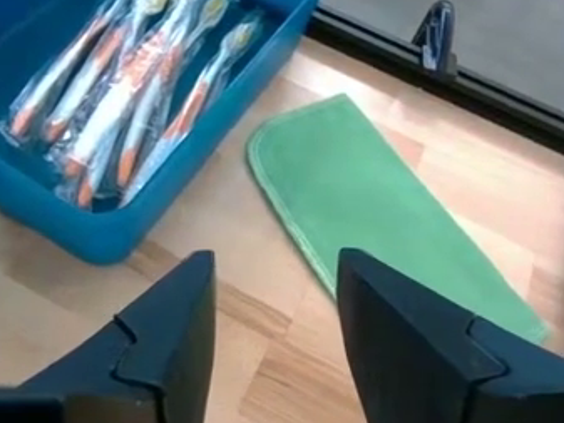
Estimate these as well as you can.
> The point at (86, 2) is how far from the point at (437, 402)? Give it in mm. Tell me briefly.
Straight-line distance, the point at (437, 402) to the point at (86, 2): 395 millimetres.
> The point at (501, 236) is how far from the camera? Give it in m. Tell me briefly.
The camera sees the point at (501, 236) at a depth of 0.350 metres.
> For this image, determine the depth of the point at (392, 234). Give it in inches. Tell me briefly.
The distance from the camera to the point at (392, 234) is 13.1 inches.
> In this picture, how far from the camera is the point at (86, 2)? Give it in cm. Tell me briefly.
The camera is separated from the point at (86, 2) by 38.2 centimetres.
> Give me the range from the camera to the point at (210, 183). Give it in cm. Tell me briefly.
The camera sees the point at (210, 183) at a depth of 32.8 centimetres.
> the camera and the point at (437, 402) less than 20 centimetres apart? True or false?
True
